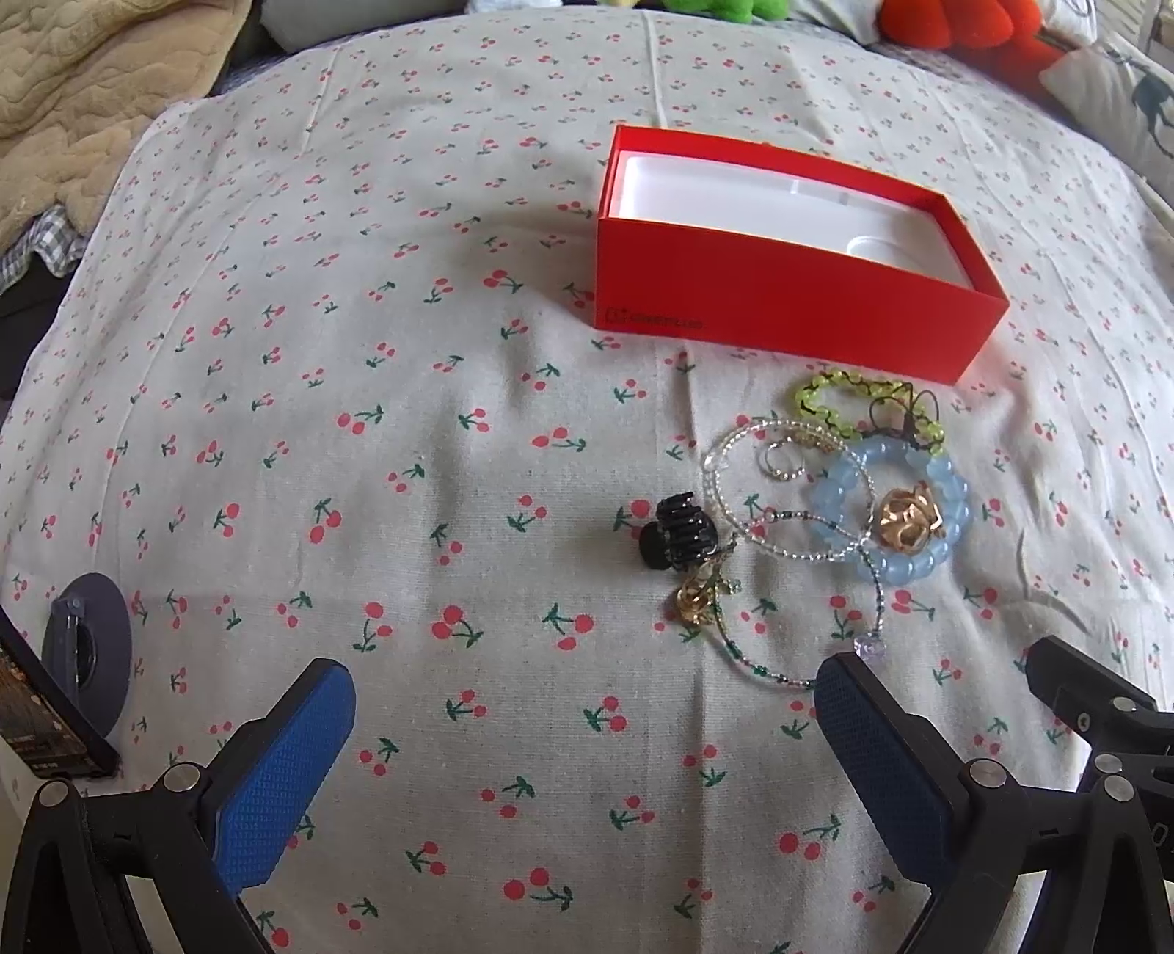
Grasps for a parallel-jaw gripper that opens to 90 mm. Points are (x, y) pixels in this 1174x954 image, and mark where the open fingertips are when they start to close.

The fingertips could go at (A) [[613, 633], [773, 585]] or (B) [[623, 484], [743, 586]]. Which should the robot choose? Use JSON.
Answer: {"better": "B", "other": "misses"}

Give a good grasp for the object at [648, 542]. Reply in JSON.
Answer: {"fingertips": [[613, 513], [741, 560]]}

